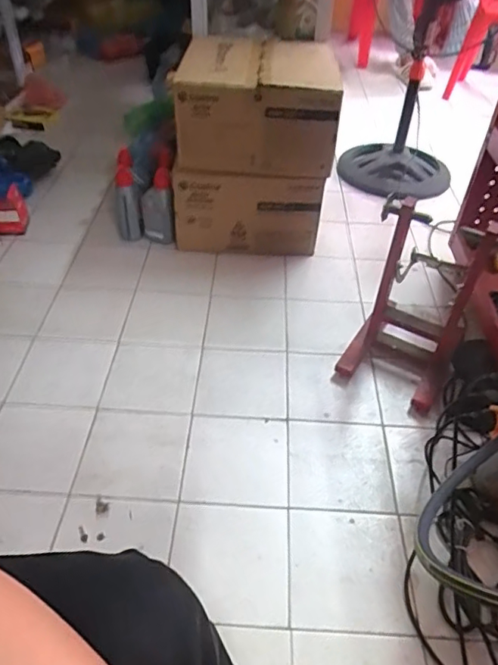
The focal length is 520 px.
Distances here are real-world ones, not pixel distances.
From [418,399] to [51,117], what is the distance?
1.76m

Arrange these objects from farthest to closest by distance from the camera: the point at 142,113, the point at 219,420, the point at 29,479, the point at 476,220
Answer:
the point at 142,113 > the point at 476,220 > the point at 219,420 > the point at 29,479

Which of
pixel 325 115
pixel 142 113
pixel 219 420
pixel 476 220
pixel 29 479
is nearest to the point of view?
pixel 29 479

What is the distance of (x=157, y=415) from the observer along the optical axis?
3.606 feet

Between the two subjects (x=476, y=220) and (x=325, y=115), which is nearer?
(x=325, y=115)

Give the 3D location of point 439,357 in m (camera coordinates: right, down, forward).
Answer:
(0.424, 0.055, 1.154)

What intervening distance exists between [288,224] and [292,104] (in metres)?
0.35

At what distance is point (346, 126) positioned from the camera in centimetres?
274.0

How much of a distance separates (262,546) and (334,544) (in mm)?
128

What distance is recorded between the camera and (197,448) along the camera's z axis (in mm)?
1047

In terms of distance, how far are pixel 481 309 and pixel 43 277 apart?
118.0 centimetres

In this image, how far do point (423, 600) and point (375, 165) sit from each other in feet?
5.24

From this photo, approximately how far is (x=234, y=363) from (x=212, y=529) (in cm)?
40.7

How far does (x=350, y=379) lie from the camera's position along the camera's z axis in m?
1.20

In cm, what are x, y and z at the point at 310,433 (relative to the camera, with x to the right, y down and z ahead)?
(12.9, 21.1, 108.4)

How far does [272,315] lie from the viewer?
136.6cm

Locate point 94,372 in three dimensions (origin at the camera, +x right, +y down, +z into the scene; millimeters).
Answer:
(-353, 91, 1187)

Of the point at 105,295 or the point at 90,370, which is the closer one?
the point at 90,370

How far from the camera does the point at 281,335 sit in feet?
4.27

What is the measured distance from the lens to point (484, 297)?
131.8 centimetres

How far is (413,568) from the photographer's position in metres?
0.86

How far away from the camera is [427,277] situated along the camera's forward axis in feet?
4.85

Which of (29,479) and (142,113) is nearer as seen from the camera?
(29,479)
